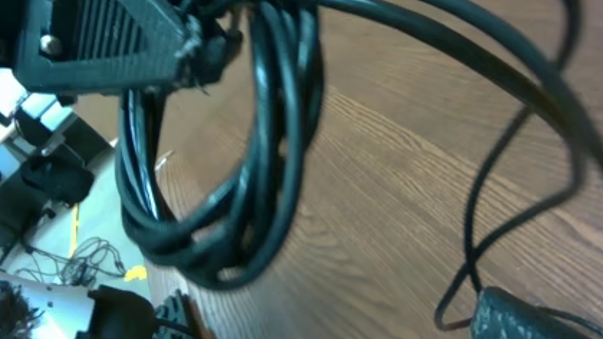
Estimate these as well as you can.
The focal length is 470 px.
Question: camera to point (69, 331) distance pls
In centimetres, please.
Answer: Roughly 39.8 cm.

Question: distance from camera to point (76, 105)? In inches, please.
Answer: Somewhere near 34.0 in.

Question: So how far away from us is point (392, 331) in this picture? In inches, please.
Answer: The camera is 17.5 in from point (392, 331).

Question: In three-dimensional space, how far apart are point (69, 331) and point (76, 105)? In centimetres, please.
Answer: It comes to 58.6 cm.

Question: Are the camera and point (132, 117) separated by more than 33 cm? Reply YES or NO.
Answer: NO

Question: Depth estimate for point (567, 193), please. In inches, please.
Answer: Around 16.6 in.

